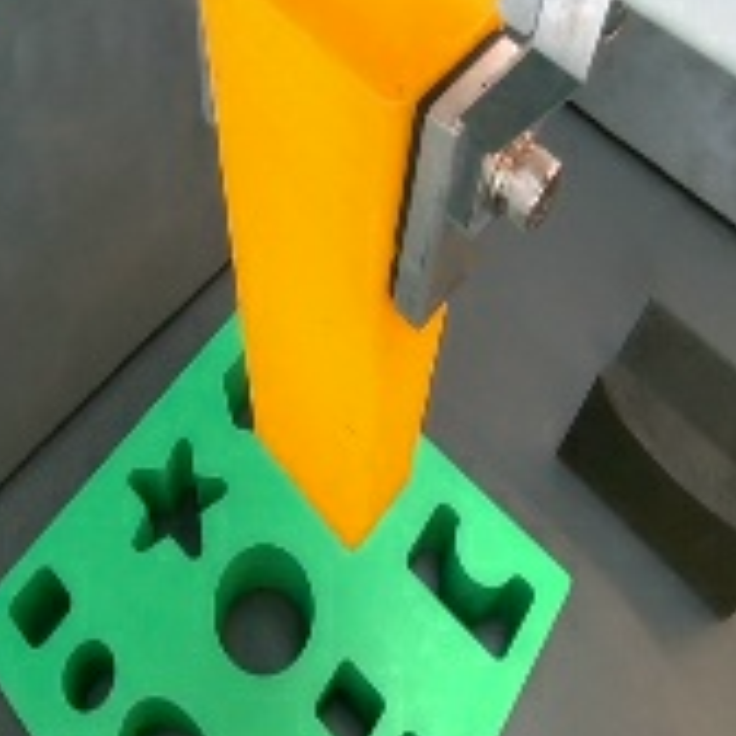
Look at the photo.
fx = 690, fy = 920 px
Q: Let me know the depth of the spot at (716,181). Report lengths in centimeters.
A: 58.4 cm
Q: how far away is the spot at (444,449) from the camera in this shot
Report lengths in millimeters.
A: 472 mm
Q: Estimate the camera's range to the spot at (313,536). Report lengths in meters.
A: 0.379 m
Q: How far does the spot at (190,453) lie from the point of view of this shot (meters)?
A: 0.405 m
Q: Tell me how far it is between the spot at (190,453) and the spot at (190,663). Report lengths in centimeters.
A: 9.8 cm
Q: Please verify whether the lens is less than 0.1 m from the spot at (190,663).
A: no
